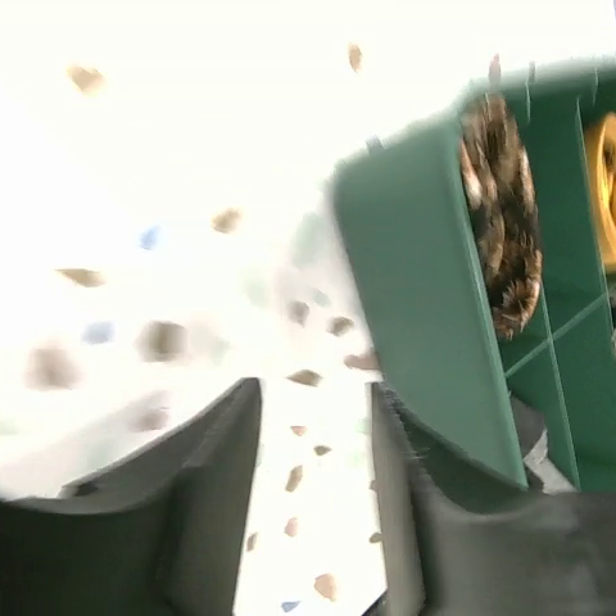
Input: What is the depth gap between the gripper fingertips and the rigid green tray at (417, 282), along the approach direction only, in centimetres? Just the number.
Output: 6.4
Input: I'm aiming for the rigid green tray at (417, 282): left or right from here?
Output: right
